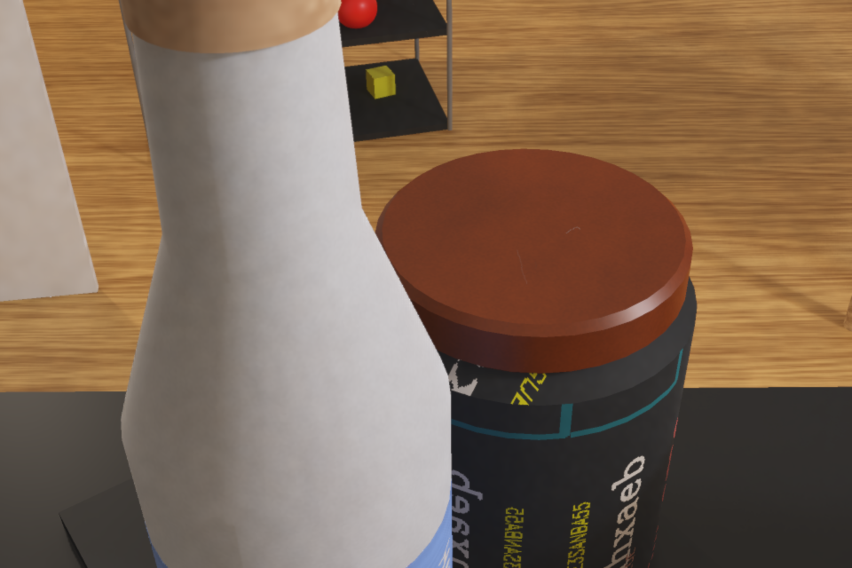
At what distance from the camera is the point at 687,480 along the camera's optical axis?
0.358 meters

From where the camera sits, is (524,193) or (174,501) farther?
(524,193)

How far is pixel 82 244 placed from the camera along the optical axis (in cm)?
151.4

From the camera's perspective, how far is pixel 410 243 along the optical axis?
26.4 cm

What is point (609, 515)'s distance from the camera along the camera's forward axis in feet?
0.913

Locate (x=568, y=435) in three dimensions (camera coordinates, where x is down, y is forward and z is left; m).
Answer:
(0.036, 0.254, -0.034)

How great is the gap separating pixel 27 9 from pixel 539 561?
2392 millimetres

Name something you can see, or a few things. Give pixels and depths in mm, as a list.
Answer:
- jar [550, 349]: 241 mm

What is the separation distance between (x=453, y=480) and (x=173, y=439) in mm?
112

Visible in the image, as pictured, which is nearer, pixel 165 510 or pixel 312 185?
pixel 312 185

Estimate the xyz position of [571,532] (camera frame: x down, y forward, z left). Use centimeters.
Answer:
(6.5, 27.7, -3.8)

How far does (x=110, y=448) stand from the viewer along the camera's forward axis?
1.226 feet

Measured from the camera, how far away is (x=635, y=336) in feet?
0.809

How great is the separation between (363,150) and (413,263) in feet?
5.378

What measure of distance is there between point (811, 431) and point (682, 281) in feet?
0.497

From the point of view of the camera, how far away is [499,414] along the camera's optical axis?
25.0 centimetres

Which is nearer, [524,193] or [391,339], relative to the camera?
[391,339]

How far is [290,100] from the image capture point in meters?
0.144
